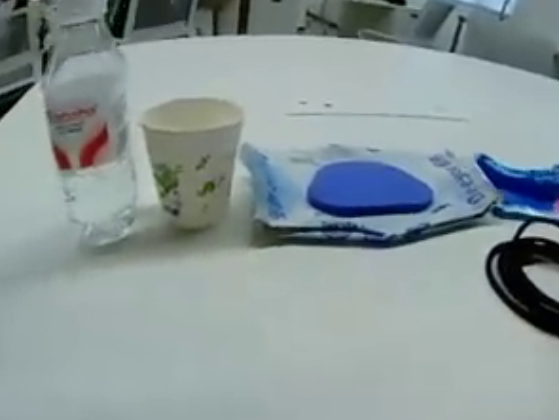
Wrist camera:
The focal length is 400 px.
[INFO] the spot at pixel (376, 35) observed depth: 258.7 centimetres
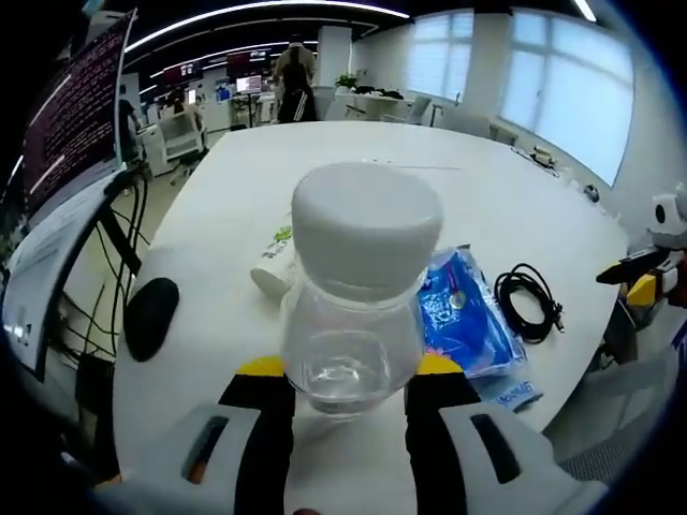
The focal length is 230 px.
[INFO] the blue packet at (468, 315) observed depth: 18.4 centimetres
